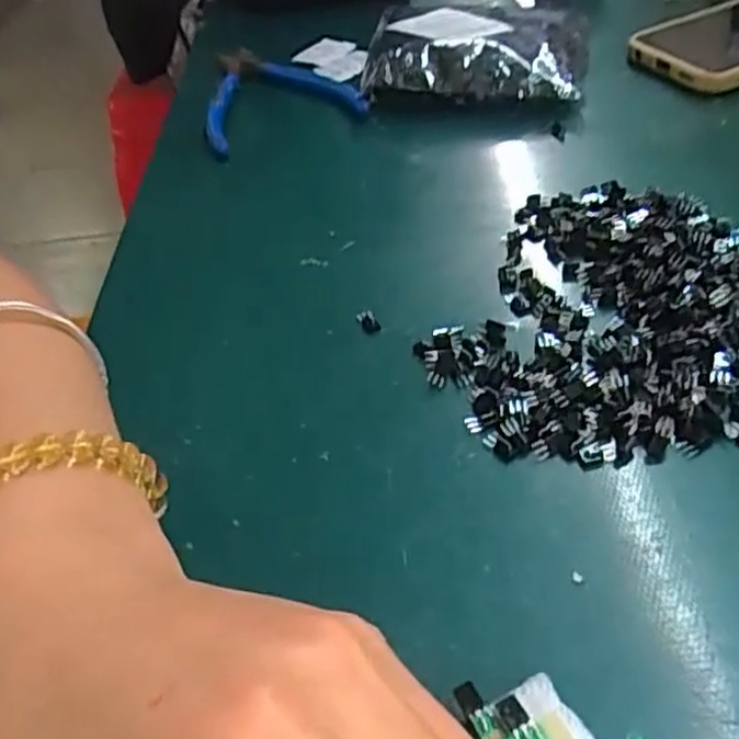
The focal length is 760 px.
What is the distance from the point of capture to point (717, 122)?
1.434ft

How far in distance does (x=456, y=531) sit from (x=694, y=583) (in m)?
0.07

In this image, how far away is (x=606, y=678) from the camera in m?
0.20

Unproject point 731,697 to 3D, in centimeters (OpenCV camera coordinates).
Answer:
(9.2, 8.4, 19.3)

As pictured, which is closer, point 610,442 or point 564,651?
point 564,651

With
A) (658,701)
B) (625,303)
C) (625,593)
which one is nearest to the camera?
(658,701)

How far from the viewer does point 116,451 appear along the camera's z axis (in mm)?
209

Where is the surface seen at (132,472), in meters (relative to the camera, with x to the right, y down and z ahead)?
(-0.067, 0.029, 0.215)

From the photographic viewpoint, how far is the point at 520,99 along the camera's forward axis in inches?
16.71

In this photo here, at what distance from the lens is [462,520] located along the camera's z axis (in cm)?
24.2

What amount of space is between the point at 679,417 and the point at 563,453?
42 mm

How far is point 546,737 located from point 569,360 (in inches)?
5.62

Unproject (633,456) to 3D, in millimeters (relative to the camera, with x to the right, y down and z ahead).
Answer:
(88, 29, 253)

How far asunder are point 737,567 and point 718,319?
4.11 inches

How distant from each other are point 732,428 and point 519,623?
10.3 centimetres

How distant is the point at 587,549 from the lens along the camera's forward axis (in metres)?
0.23

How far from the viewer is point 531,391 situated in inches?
10.72

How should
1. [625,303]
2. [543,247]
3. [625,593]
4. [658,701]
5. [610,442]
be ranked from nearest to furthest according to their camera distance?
[658,701] < [625,593] < [610,442] < [625,303] < [543,247]

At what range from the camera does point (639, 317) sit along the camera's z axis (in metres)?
0.29

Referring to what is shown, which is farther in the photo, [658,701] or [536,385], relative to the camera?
[536,385]

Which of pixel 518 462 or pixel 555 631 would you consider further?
pixel 518 462

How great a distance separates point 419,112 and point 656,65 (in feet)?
0.49

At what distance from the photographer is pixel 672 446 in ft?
0.83
